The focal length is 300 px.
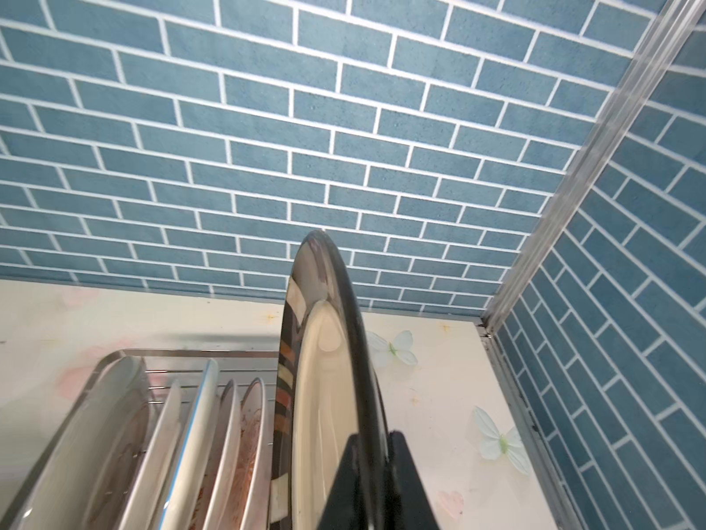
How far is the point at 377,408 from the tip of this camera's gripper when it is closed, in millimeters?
18

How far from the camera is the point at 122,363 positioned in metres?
0.296

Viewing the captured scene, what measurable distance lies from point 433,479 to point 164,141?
0.620m

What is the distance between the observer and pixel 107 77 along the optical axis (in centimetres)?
42.7

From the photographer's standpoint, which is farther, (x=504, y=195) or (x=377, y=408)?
(x=504, y=195)

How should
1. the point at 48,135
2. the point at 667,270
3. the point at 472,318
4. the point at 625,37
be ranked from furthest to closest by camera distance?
the point at 472,318 > the point at 48,135 > the point at 625,37 > the point at 667,270

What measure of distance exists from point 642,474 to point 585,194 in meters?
0.403

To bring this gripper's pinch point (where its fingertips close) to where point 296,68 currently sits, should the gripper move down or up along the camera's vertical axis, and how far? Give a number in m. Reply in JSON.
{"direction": "up", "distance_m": 0.301}

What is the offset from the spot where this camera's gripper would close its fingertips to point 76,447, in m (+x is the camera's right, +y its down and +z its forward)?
(-0.206, 0.070, 0.133)

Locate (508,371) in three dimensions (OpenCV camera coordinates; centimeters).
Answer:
(35.8, 22.9, 65.2)

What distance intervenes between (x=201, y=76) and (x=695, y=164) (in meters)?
0.643

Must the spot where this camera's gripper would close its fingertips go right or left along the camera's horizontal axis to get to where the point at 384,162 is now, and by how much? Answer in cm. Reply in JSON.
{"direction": "right", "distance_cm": 4.8}

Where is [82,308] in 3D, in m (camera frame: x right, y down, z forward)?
(-0.479, 0.073, 0.561)

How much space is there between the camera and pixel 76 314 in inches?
21.67

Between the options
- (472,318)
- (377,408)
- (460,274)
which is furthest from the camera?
(472,318)

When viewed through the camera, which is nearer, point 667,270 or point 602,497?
point 667,270

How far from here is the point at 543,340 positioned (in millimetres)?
561

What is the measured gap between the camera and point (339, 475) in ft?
0.240

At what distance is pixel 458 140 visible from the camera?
47.7cm

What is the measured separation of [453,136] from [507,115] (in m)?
0.085

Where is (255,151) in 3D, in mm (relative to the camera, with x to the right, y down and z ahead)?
(-149, -163, 482)

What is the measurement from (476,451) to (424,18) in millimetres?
594

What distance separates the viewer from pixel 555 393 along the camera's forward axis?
1.704 feet

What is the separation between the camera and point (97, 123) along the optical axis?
18.04 inches

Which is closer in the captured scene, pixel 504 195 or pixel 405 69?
pixel 405 69

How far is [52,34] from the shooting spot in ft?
1.317

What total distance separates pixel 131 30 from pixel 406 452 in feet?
1.741
